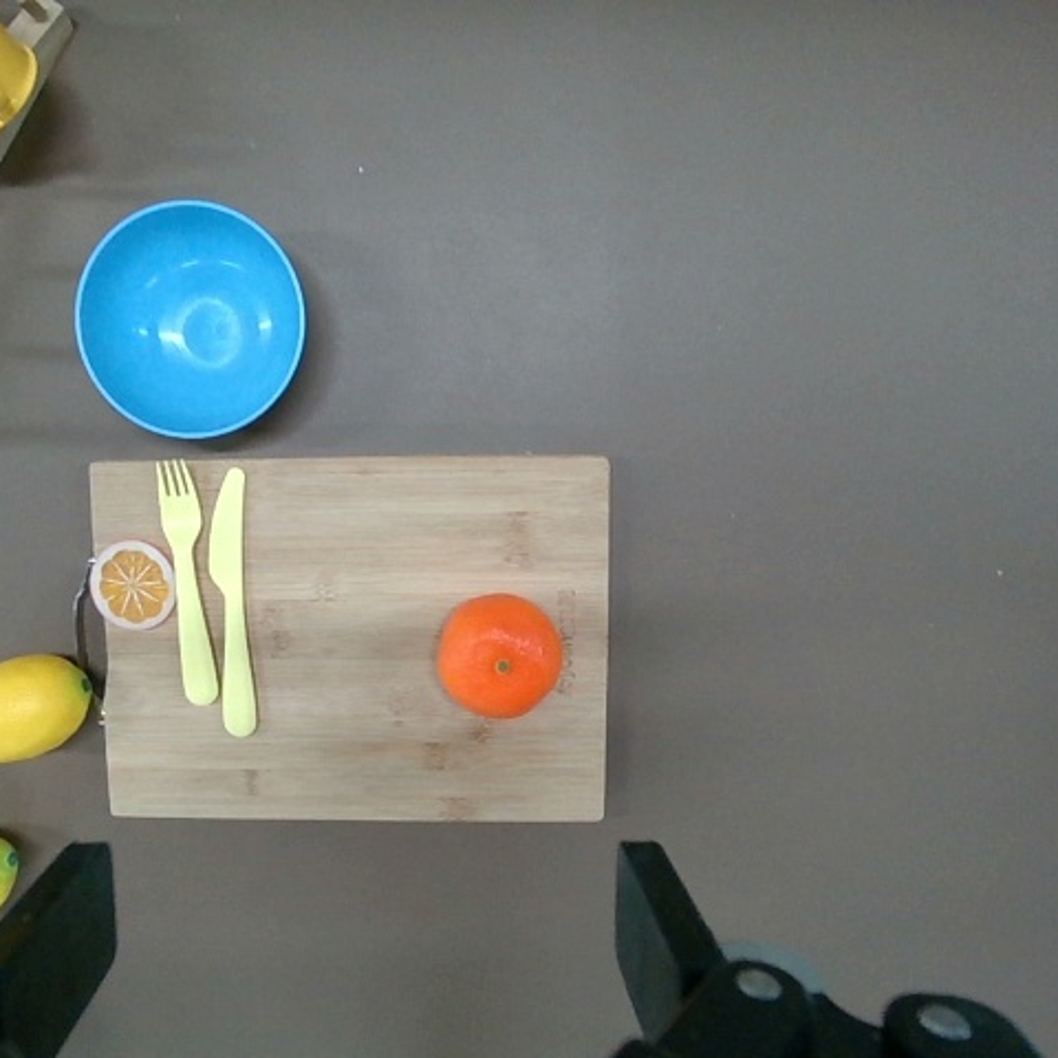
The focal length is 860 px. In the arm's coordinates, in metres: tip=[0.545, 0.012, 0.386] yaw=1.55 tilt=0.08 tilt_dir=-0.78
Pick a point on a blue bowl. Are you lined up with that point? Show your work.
Blue bowl: at (190, 314)
Going straight down, the gripper lands at: (439, 547)
Error right in the image: about -0.152 m
Error up in the image: about 0.148 m
Image right, in the arm's axes = (cos(yaw), sin(yaw)) = (cos(1.55), sin(1.55)) = (0.021, 1.000)
Image up, in the arm's axes = (-sin(yaw), cos(yaw)) = (-1.000, 0.021)
Move = error right * image right + error up * image up = -0.152 * (0.021, 1.000) + 0.148 * (-1.000, 0.021) = (-0.151, -0.149) m
Target = tip + move = (0.545, 0.012) + (-0.151, -0.149) = (0.394, -0.137) m
Distance to move = sqrt((-0.151)^2 + (-0.149)^2) = 0.212 m
Lined up (within 0.02 m)? 0.212 >= 0.02, so no
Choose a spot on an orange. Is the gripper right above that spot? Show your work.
Orange: at (499, 644)
Going straight down, the gripper lands at: (439, 547)
Error right in the image: about 0.035 m
Error up in the image: about -0.047 m
Image right, in the arm's axes = (cos(yaw), sin(yaw)) = (cos(1.55), sin(1.55)) = (0.021, 1.000)
Image up, in the arm's axes = (-sin(yaw), cos(yaw)) = (-1.000, 0.021)
Move = error right * image right + error up * image up = 0.035 * (0.021, 1.000) + (-0.047) * (-1.000, 0.021) = (0.048, 0.034) m
Target = tip + move = (0.545, 0.012) + (0.048, 0.034) = (0.593, 0.046) m
Distance to move = sqrt(0.048^2 + 0.034^2) = 0.059 m
Lined up (within 0.02 m)? 0.059 >= 0.02, so no
